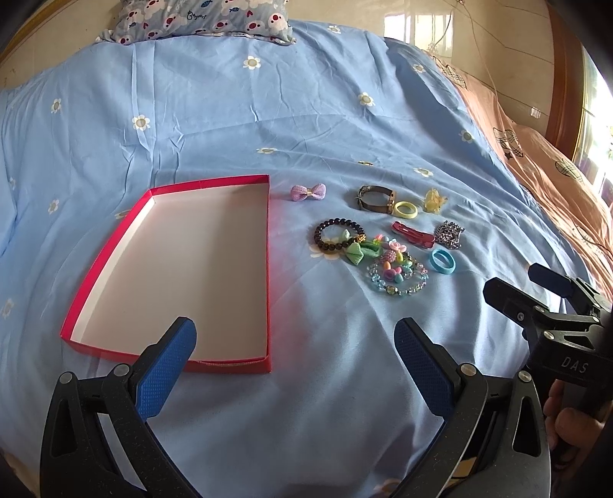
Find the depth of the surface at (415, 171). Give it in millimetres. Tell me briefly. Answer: Depth: 427 mm.
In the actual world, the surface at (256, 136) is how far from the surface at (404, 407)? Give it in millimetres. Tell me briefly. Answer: Best guess: 555 mm.
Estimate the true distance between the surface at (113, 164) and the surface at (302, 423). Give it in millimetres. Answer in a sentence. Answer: That's roughly 613 mm.
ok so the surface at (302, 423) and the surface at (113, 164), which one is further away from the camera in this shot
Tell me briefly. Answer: The surface at (113, 164), by depth.
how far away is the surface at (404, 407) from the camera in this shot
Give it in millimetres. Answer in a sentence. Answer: I'd say 125 mm.
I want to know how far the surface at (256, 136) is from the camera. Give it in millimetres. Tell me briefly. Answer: Around 499 mm.
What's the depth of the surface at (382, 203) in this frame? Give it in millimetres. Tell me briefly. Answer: Depth: 330 mm.
